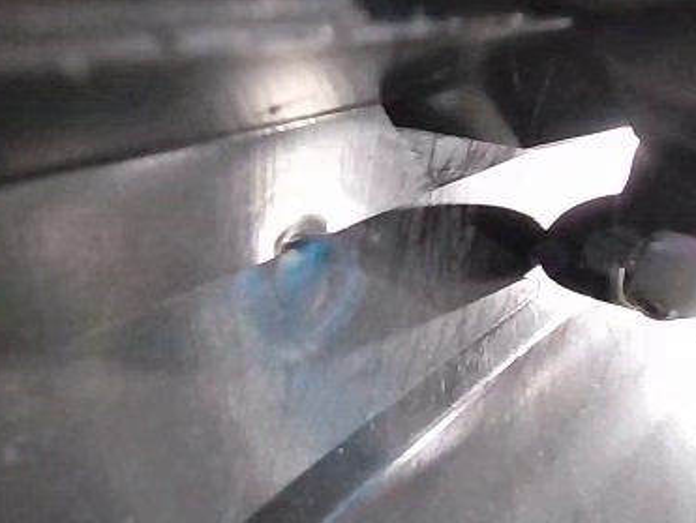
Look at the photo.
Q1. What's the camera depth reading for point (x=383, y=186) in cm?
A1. approx. 8.4 centimeters

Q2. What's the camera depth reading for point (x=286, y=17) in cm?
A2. approx. 4.7 centimeters

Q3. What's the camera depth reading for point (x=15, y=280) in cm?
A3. approx. 7.1 centimeters

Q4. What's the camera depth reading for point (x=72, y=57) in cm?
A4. approx. 4.2 centimeters

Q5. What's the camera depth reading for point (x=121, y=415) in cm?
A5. approx. 8.5 centimeters

